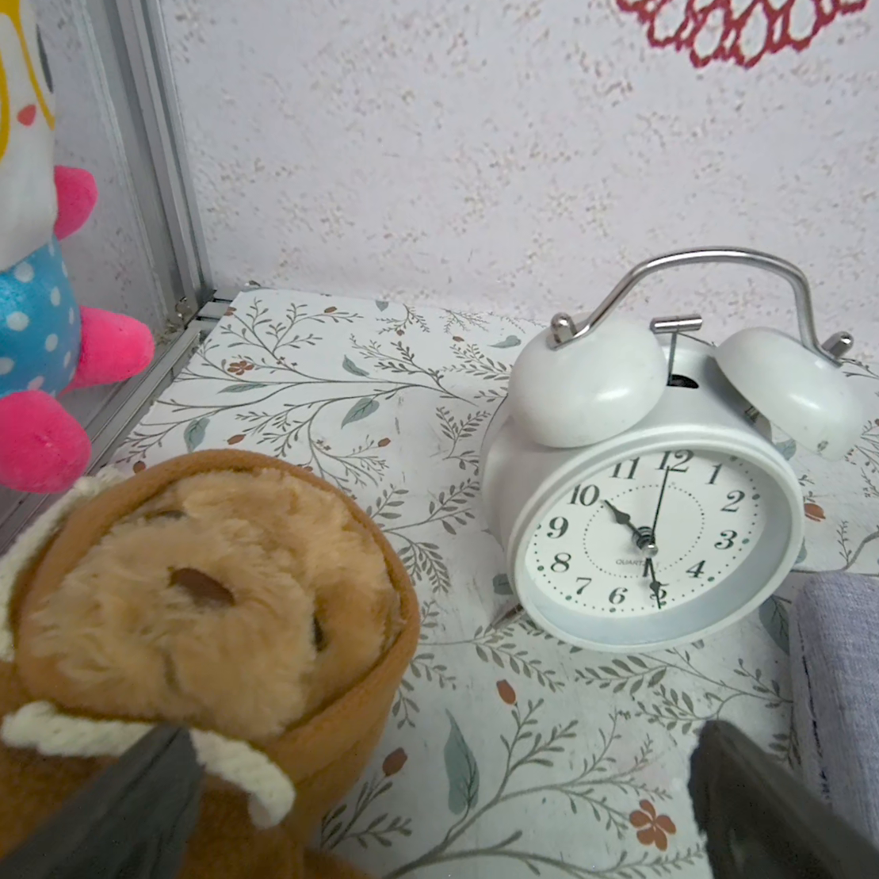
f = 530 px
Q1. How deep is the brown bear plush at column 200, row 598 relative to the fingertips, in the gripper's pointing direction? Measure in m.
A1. 0.038 m

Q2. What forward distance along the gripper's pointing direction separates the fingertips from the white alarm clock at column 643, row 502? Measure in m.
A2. 0.092 m

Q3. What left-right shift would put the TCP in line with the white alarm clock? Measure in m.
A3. 0.064 m to the right

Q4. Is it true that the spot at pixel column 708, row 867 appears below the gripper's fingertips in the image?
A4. yes

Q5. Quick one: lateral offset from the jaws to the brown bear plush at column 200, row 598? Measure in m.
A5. 0.062 m to the left

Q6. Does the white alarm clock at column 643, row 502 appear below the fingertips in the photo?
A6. no

